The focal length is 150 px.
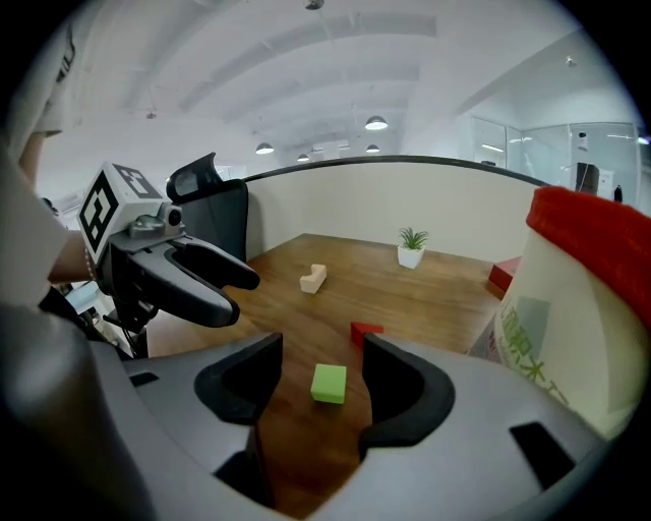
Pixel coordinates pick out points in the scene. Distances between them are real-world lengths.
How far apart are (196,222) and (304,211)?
535mm

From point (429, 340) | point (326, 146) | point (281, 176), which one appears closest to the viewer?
point (429, 340)

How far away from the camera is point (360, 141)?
4189mm

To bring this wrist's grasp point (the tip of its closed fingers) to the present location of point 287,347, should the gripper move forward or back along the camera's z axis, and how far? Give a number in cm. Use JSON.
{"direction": "forward", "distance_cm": 8.2}

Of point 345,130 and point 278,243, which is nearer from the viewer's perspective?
point 278,243

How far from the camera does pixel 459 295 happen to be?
0.225 m

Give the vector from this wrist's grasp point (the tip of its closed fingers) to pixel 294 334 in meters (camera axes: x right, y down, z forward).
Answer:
(-0.035, 0.059, 0.102)

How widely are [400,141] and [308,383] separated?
554.0 cm

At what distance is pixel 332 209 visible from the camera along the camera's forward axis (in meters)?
0.562

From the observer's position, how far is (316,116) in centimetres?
355.1

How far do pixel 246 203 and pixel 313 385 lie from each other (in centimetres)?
62.1

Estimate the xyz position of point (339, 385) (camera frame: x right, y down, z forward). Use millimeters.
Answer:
(15, 117, 117)

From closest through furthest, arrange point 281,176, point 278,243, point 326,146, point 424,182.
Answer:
1. point 424,182
2. point 281,176
3. point 278,243
4. point 326,146

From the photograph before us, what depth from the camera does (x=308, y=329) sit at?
0.705ft

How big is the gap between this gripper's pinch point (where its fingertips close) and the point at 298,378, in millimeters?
99

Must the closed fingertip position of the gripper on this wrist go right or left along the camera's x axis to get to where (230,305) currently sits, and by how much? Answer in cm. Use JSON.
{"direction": "left", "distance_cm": 6.1}

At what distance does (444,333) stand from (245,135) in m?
5.875

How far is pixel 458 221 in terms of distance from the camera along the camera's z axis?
455mm

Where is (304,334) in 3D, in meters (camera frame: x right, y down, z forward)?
(-0.027, 0.111, 0.207)

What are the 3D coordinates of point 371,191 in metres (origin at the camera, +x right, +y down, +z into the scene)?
(0.169, -0.228, 0.496)

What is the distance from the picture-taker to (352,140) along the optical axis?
13.937 feet

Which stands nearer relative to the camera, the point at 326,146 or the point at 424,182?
the point at 424,182

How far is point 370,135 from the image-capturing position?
13.088ft

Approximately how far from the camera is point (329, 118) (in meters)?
3.657

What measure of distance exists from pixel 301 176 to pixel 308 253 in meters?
0.315

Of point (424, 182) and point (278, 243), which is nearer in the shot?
point (424, 182)

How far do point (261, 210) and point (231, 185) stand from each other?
171 mm
